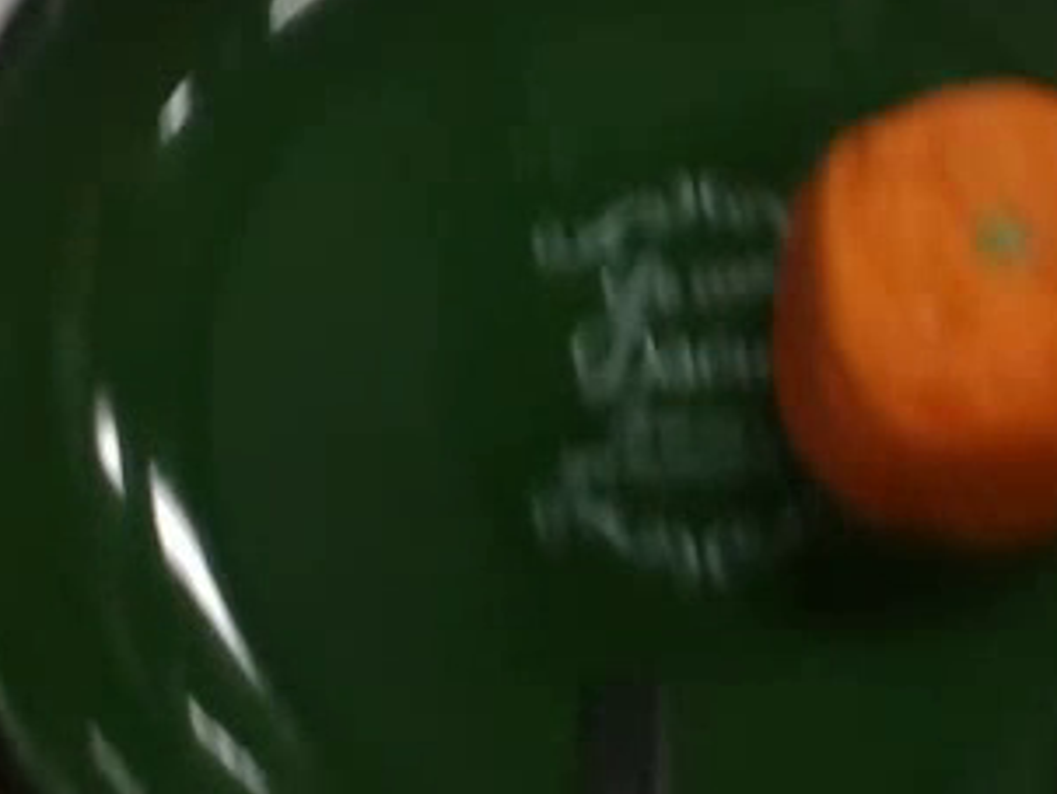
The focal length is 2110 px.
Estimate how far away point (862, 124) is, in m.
0.35
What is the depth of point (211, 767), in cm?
31.4
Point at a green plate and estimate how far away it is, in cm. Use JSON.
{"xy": [341, 435], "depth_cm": 33.6}
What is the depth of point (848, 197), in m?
0.31
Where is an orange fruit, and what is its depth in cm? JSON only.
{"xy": [971, 288], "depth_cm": 30.3}
